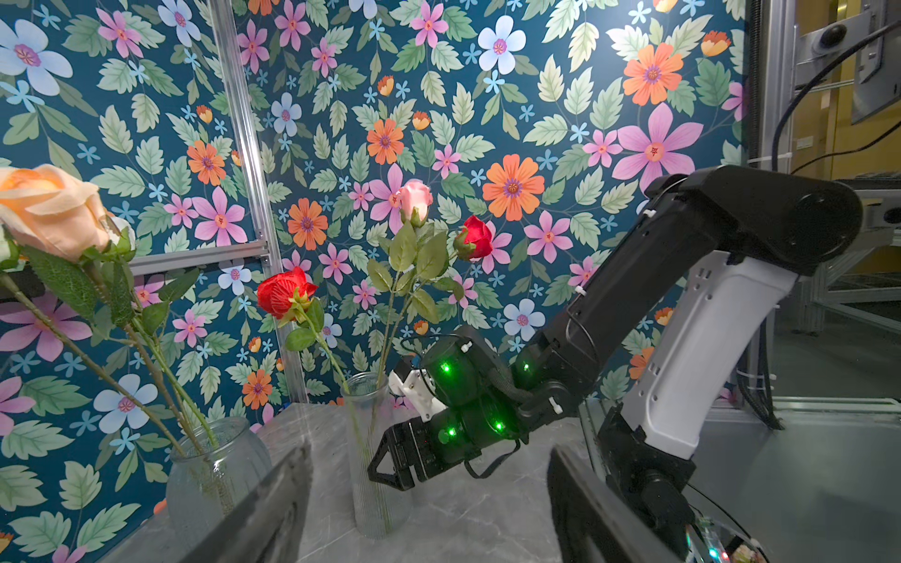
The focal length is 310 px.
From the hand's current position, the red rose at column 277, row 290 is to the left.
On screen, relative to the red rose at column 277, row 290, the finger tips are lower.
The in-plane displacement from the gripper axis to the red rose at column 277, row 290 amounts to 17.5 centimeters left and 8.0 centimeters down.
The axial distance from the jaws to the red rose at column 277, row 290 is 26.3 centimeters.
